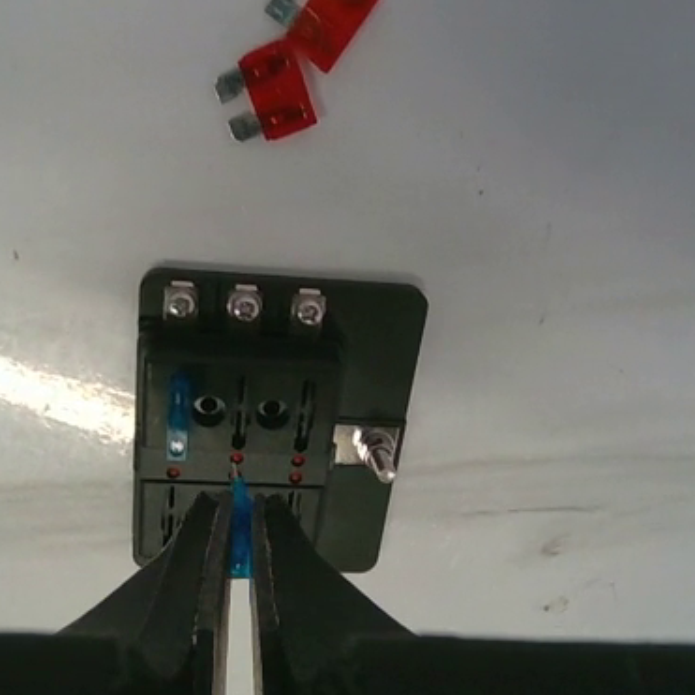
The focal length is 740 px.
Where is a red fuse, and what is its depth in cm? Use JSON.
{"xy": [268, 70], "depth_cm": 15.7}
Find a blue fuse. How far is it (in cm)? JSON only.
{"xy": [242, 504], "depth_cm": 13.7}
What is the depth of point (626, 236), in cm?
18.3
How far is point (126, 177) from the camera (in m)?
0.167
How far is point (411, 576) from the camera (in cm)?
22.7
